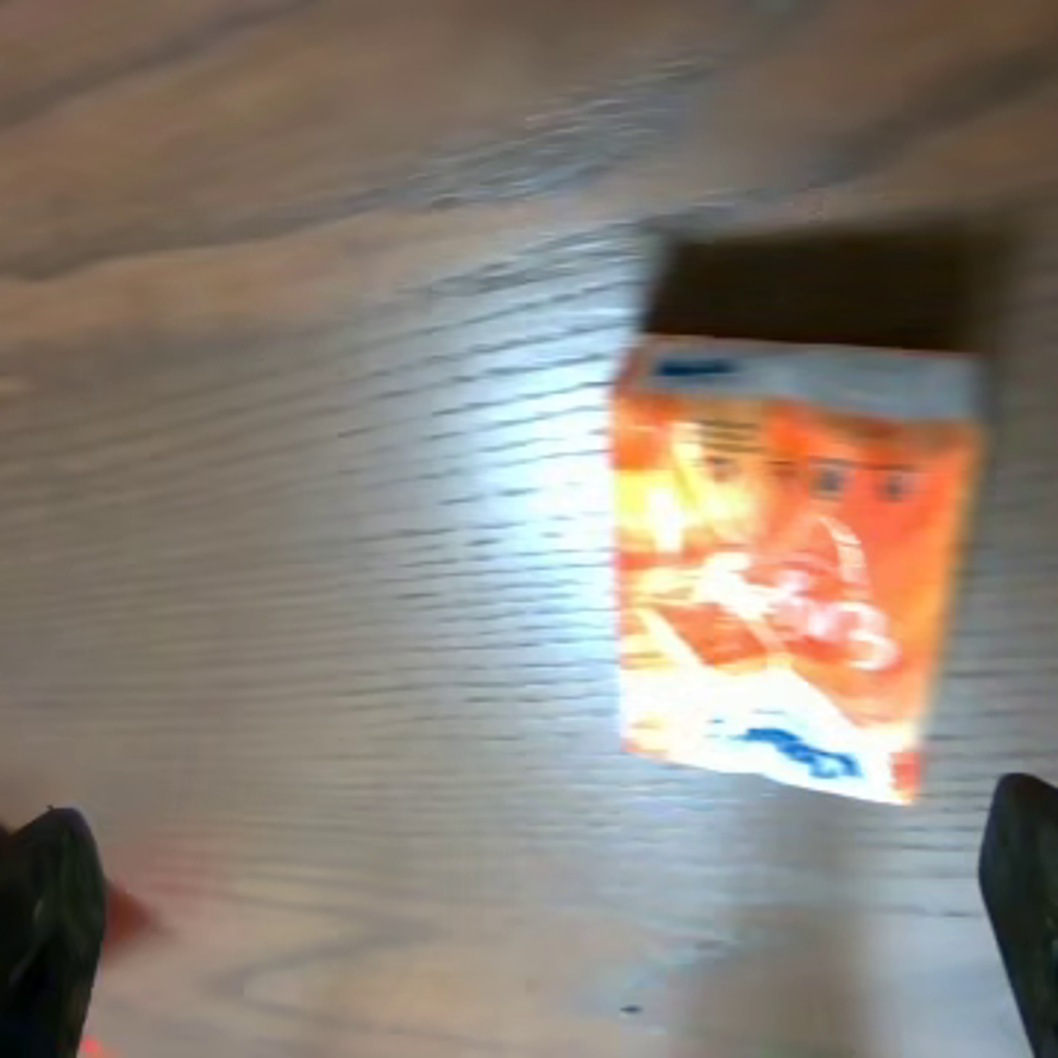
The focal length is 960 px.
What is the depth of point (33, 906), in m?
0.086
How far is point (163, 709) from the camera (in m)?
0.243
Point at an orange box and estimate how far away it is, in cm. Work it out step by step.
Pixel: (797, 451)
Endpoints: (619, 555), (953, 580)
Apparent span = sqrt((953 - 619)**2 + (580 - 555)**2) = 335 px
Physical span ~ 4.8 cm
Depth = focal length * physical span / apparent span = 960 * 4.8 / 335 = 13.8 cm
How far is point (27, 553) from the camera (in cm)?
22.0
